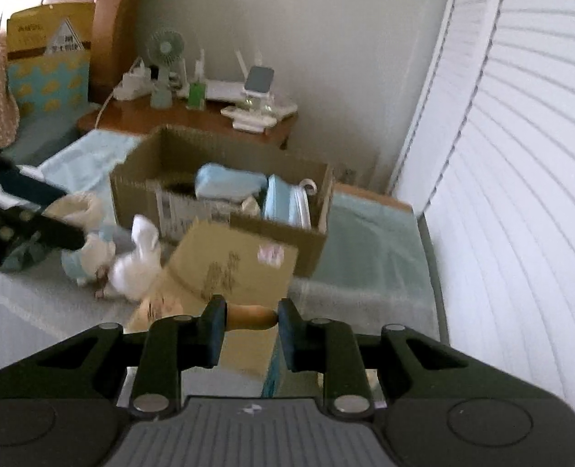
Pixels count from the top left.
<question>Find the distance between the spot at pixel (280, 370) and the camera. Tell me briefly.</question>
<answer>It's about 25.8 cm away.</answer>
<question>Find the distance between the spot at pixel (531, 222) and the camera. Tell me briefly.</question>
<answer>It's about 24.1 cm away.</answer>
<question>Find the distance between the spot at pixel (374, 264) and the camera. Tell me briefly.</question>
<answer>It's about 38.2 cm away.</answer>
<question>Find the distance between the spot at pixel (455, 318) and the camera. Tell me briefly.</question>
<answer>It's about 33.4 cm away.</answer>
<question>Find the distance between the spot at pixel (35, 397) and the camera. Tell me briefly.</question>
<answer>It's about 4.7 cm away.</answer>
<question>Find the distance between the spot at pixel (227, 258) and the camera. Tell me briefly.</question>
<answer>It's about 26.1 cm away.</answer>
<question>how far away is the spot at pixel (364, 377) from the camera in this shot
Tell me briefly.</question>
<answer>Roughly 6.7 cm from the viewpoint.</answer>
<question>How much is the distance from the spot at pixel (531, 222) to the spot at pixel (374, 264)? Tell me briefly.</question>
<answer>Roughly 18.6 cm.</answer>
